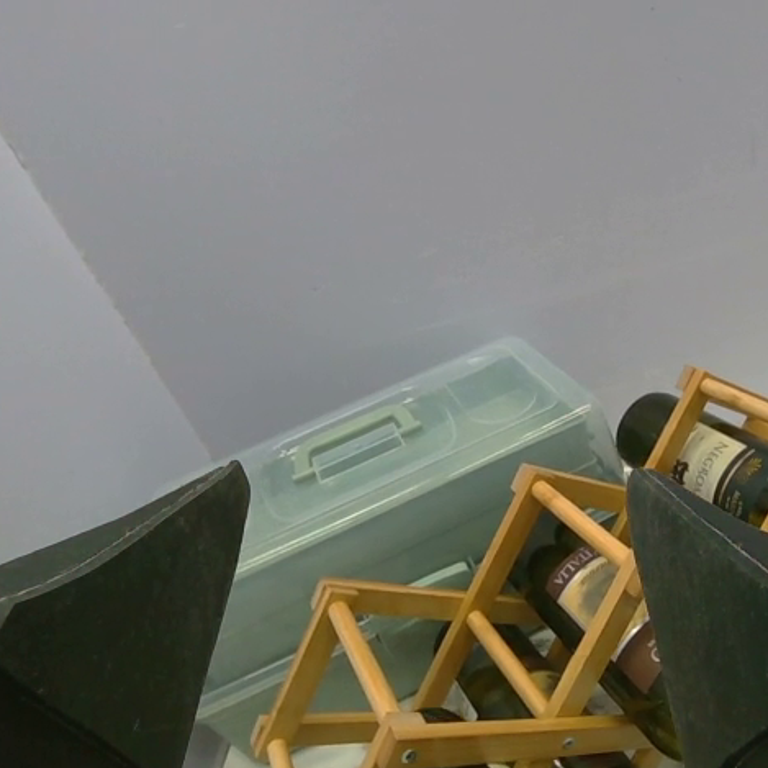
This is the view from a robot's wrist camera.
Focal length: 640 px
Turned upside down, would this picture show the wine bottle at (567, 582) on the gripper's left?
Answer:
yes
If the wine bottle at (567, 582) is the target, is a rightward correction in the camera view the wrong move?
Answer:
no
